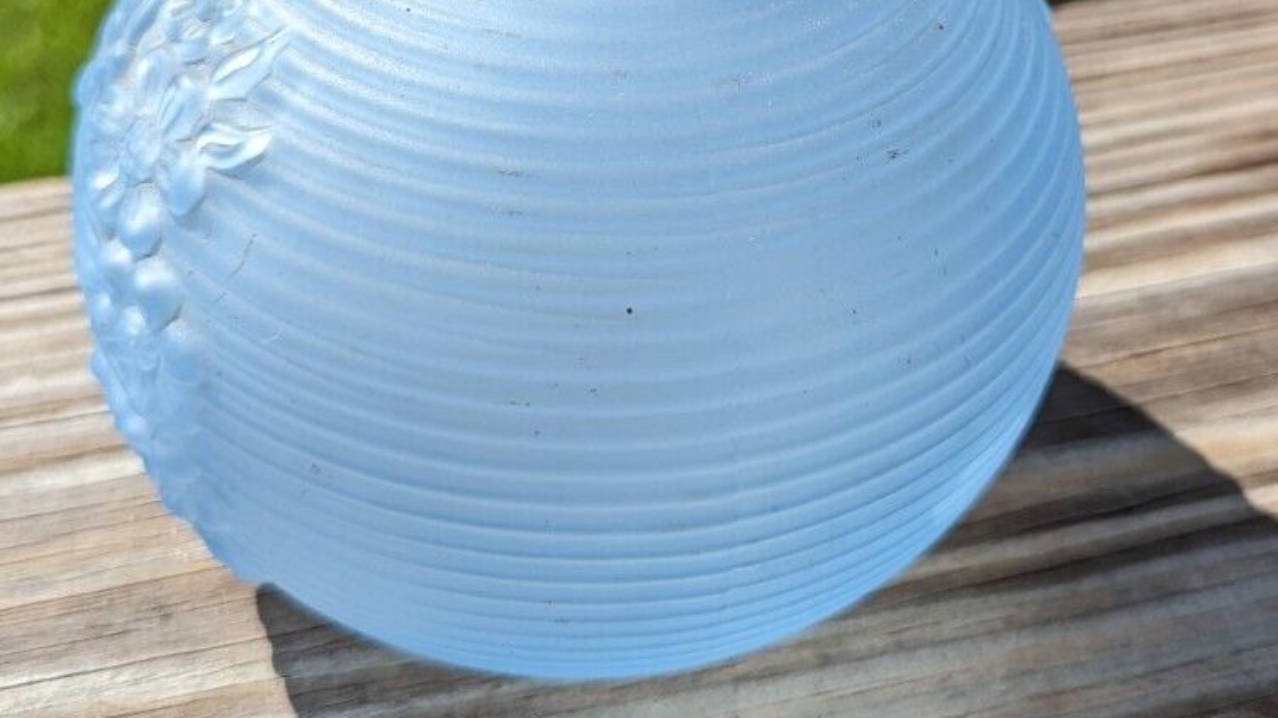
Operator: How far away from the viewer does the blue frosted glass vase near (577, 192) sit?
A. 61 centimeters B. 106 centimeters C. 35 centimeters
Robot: C
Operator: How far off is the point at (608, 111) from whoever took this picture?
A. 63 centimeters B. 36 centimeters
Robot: B
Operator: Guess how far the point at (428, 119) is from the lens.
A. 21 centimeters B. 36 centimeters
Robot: B
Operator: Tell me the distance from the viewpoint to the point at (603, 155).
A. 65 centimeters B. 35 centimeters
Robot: B
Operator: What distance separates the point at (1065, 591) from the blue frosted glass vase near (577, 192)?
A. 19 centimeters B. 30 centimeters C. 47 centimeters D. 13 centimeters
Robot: D
